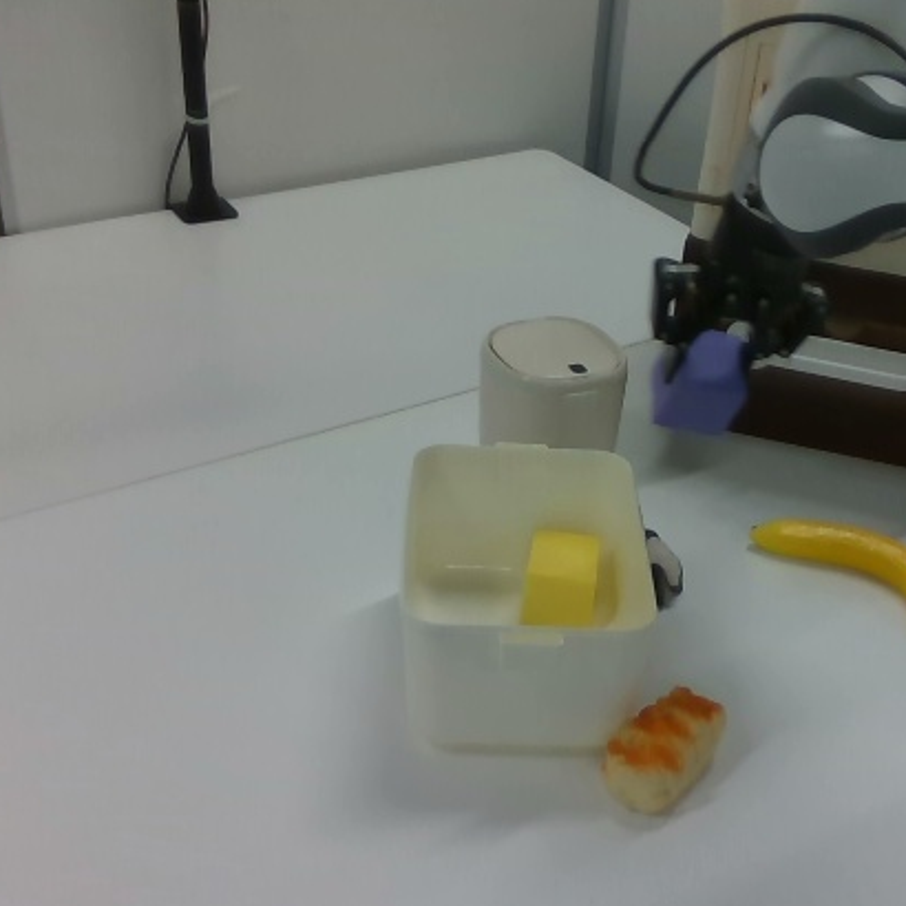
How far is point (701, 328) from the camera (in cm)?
100.8
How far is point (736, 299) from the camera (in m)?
0.987
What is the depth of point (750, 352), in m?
1.048
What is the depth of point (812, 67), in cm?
84.2
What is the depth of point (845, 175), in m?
0.744
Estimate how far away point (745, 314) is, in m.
1.010
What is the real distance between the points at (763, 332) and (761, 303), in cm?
3.1
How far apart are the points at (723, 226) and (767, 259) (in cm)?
4.1
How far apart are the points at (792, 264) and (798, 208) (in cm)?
17.8
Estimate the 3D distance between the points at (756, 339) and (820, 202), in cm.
26.8
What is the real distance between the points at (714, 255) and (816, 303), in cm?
9.6
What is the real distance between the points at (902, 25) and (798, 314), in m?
0.264
